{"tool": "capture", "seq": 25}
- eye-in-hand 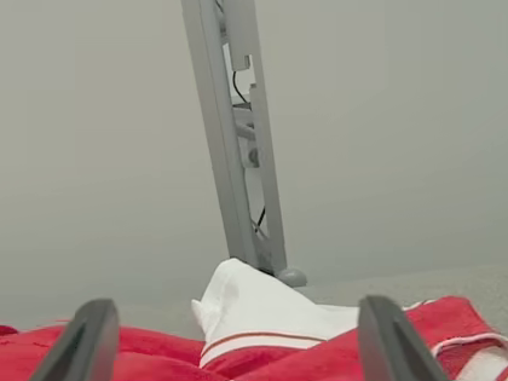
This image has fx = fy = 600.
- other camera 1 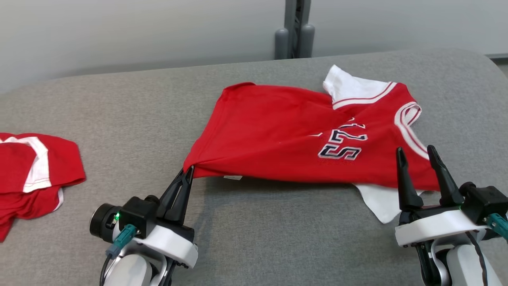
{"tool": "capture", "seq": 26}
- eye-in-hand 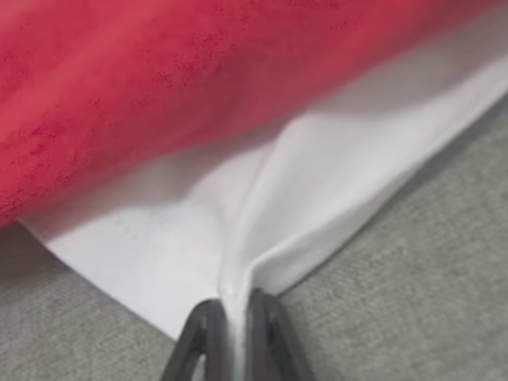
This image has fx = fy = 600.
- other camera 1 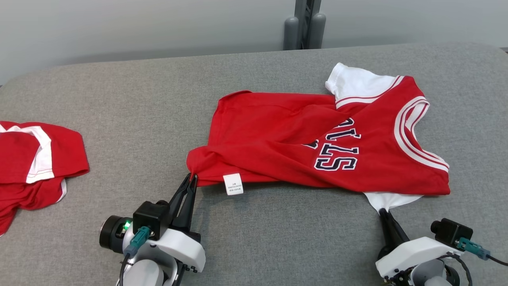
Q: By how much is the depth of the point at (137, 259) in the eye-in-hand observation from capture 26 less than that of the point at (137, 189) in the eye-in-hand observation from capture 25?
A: 56.9 centimeters
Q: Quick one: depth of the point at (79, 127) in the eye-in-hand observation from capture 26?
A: 10.5 centimeters
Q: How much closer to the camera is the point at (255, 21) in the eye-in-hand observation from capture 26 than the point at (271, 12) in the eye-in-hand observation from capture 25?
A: 53.3 centimeters
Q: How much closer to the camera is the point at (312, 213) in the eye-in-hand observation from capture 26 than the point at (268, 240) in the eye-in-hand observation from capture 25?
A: 60.9 centimeters
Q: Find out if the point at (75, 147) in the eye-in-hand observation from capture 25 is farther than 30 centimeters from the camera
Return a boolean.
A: True
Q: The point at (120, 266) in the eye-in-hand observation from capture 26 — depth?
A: 11.2 centimeters
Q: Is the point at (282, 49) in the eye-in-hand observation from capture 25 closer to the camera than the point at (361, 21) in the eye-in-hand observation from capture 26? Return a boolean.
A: False
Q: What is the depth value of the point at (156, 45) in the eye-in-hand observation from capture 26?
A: 10.0 centimeters
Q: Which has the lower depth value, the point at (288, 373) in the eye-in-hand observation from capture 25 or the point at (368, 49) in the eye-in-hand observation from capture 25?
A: The point at (288, 373) in the eye-in-hand observation from capture 25
